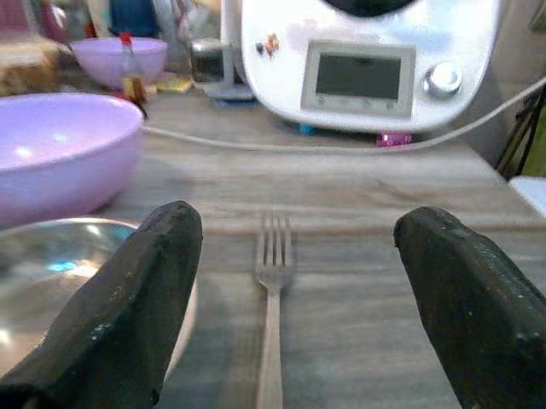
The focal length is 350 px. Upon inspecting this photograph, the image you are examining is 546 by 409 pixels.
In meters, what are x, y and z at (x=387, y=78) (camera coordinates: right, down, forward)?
(0.131, -0.132, 0.381)

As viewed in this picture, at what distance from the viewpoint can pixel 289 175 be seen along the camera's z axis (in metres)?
0.304

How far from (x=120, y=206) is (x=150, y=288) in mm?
203

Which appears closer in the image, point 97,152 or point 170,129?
point 97,152

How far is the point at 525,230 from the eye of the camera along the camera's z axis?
0.244m

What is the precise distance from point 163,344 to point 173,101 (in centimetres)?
45.1

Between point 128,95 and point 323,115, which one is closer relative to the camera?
point 323,115

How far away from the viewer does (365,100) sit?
0.381m

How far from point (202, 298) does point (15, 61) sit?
1.491 ft

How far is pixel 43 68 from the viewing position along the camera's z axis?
1.571 ft

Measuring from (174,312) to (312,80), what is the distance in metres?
0.359

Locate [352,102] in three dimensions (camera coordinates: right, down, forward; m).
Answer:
(0.092, -0.106, 0.383)

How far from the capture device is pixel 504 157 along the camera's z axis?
65.2 centimetres

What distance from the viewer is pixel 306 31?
15.75 inches

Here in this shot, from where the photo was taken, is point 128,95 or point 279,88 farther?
point 128,95

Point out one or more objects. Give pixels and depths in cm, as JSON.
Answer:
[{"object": "fork", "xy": [271, 314], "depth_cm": 17.3}]

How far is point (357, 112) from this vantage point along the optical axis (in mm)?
381

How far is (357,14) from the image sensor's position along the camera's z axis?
0.396m
